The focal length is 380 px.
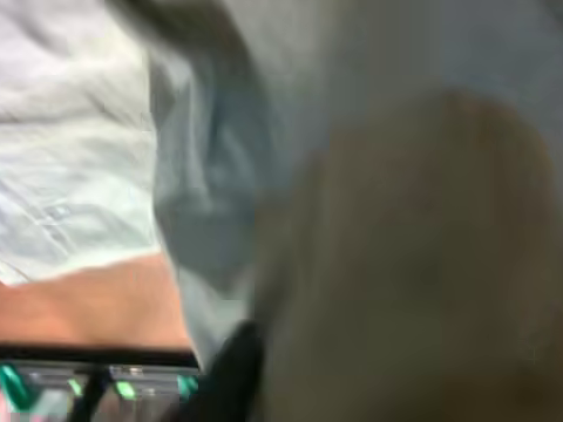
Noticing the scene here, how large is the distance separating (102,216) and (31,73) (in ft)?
0.386

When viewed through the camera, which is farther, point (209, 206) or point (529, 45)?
point (209, 206)

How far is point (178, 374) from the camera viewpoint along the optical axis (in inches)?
17.05

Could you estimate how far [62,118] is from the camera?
289 millimetres

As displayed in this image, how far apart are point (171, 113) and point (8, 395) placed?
1.501ft

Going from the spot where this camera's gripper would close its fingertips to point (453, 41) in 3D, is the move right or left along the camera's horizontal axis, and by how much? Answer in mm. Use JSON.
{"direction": "right", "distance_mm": 100}

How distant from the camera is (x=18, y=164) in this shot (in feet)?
1.007

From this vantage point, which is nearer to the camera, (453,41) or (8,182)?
(453,41)

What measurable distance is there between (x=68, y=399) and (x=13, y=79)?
405 mm

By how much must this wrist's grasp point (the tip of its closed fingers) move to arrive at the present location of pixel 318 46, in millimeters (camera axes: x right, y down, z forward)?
(21, -135, 135)

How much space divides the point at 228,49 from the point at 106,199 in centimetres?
16.0

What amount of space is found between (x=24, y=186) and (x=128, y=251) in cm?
9.8

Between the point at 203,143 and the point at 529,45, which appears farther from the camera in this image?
the point at 203,143

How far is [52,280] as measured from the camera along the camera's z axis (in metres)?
0.391

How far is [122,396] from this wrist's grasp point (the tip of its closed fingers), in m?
0.469

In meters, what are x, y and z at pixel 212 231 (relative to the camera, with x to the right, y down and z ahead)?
(-0.056, 0.017, 0.315)

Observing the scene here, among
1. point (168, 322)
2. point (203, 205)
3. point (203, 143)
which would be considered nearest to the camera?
point (203, 143)

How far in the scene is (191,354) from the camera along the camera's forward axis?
0.427 m

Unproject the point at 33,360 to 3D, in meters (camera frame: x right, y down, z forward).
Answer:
(-0.299, 0.180, 0.461)

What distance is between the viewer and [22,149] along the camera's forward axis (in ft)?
0.985

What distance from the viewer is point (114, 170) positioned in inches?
11.73

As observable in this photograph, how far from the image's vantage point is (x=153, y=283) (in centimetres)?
37.2

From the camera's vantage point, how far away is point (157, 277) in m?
0.366

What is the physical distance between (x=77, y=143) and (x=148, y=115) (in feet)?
0.215

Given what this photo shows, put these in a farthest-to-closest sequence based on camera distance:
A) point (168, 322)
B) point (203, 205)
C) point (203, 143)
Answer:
point (168, 322), point (203, 205), point (203, 143)

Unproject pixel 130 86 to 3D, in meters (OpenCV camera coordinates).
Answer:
(-0.105, -0.088, 0.267)

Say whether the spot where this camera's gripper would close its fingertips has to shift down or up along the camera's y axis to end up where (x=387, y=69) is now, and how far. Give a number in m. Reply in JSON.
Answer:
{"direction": "up", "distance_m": 0.120}
